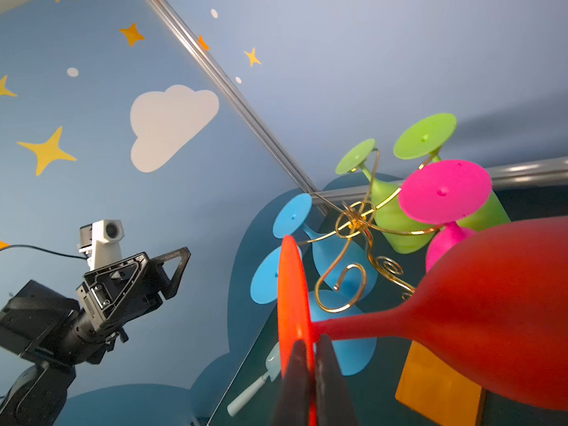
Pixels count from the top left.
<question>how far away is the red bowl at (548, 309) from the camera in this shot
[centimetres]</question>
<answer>9.5cm</answer>
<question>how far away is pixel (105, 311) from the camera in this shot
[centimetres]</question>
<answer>36.5cm</answer>
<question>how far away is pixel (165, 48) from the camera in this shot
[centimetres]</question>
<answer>79.2cm</answer>
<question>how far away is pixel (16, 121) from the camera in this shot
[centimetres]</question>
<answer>63.6cm</answer>
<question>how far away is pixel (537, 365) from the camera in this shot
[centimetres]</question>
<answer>9.5cm</answer>
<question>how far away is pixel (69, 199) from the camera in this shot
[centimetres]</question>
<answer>68.5cm</answer>
